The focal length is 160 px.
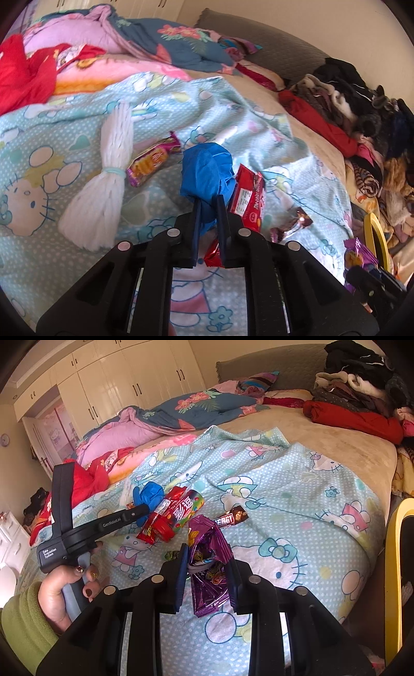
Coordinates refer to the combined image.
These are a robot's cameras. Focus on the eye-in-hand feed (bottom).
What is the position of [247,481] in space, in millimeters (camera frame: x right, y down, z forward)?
(73, -50, 273)

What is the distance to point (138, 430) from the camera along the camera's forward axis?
0.924m

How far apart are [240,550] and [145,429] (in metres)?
1.035

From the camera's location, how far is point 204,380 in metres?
2.219

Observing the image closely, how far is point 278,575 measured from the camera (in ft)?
0.462

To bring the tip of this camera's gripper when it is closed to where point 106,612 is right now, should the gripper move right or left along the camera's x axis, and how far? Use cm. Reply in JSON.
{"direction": "left", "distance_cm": 4.3}

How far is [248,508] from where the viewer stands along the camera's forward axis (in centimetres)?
23.3

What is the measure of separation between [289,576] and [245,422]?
0.741 m

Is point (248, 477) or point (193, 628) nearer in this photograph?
point (193, 628)

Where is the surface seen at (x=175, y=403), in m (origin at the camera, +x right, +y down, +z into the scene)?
(-0.193, -0.679, 0.837)

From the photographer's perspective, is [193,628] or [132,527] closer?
[193,628]

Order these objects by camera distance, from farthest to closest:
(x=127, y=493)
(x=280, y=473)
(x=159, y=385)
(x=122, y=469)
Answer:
1. (x=159, y=385)
2. (x=122, y=469)
3. (x=127, y=493)
4. (x=280, y=473)

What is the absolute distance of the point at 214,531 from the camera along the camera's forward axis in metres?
0.120

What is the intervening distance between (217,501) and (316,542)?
16.7 cm

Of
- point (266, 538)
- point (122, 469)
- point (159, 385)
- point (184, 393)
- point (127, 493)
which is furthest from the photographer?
point (184, 393)

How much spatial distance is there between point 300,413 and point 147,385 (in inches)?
97.17

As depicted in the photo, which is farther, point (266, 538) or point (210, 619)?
point (266, 538)

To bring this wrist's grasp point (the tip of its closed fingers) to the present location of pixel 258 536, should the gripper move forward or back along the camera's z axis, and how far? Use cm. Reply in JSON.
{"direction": "forward", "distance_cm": 5.9}

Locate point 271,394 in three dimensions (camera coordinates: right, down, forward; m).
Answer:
(0.563, -0.988, 1.011)

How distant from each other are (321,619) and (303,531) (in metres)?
0.149

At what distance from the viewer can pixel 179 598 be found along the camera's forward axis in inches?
2.76

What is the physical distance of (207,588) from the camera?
0.106 m

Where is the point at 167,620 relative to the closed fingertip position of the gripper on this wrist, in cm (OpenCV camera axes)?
(-4.2, 8.2, 0.7)

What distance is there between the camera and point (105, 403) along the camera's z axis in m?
1.691

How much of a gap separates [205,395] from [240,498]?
0.837 m

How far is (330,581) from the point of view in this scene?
11.7cm

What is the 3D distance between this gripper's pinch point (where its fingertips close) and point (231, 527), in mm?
92
